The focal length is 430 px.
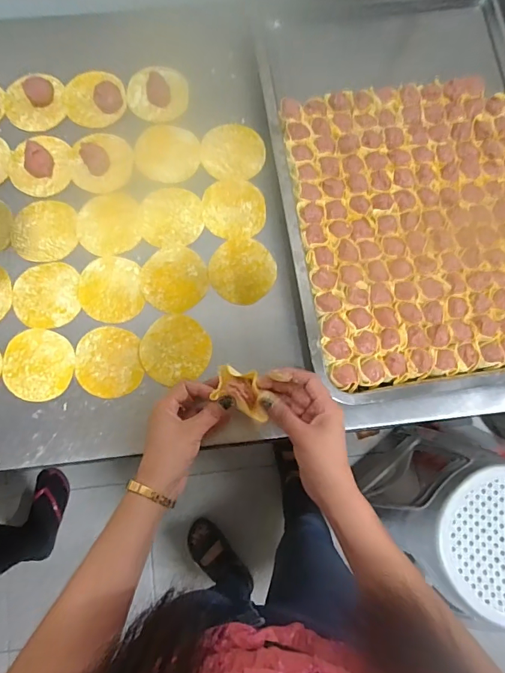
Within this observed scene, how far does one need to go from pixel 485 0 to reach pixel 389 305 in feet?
1.668

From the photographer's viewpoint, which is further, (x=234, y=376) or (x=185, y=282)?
(x=185, y=282)

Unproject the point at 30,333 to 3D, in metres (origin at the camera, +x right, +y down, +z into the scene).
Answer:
(-0.260, -0.002, 0.498)

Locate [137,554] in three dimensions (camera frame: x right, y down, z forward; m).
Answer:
(-0.099, 0.188, 0.354)

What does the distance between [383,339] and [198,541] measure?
2.950 feet

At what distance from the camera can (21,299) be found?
0.507 m

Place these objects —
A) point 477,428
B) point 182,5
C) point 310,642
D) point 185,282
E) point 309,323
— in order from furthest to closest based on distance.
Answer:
1. point 477,428
2. point 182,5
3. point 185,282
4. point 309,323
5. point 310,642

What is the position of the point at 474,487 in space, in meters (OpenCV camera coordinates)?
(0.401, 0.275, 0.780)

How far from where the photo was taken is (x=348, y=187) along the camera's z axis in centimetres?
54.7

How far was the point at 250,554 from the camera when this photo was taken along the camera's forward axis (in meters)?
1.176

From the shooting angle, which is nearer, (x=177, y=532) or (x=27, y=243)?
(x=27, y=243)

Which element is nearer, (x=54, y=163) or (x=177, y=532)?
(x=54, y=163)

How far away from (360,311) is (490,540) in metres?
0.556

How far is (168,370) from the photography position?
499mm

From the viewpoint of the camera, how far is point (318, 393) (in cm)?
42.0

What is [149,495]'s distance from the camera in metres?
0.374

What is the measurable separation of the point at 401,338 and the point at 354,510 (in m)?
0.213

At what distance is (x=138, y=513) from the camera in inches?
14.33

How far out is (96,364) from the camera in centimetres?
49.3

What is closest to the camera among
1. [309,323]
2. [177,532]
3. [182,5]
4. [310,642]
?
[310,642]

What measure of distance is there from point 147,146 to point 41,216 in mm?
158

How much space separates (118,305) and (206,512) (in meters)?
0.903

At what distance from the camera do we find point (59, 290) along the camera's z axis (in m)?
0.514
